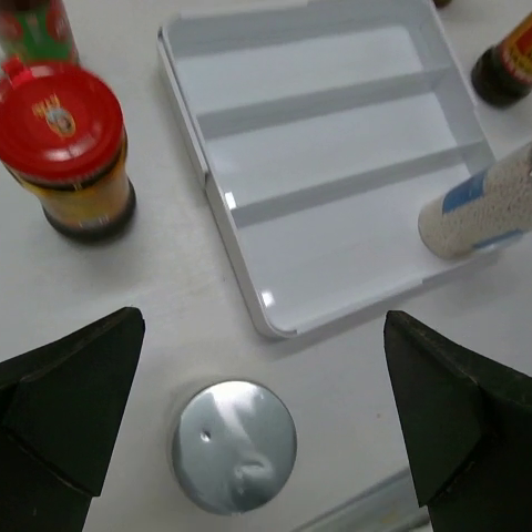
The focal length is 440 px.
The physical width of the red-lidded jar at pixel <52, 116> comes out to 2.5 inches.
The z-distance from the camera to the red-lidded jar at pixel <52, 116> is 8.4 inches.
